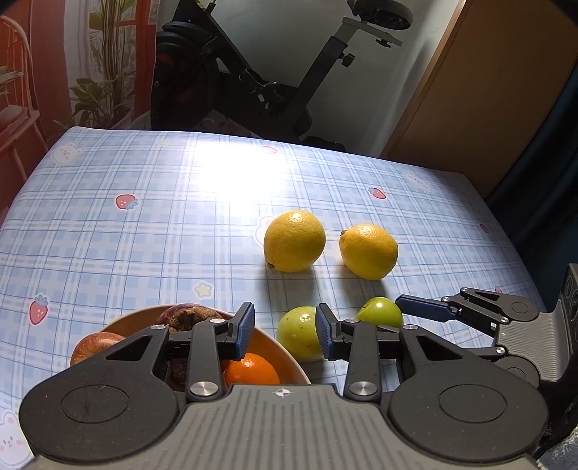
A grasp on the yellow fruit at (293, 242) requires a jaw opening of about 2 in.
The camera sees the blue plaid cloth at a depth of 10 in.
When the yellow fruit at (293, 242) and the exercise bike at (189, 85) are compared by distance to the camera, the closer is the yellow fruit.
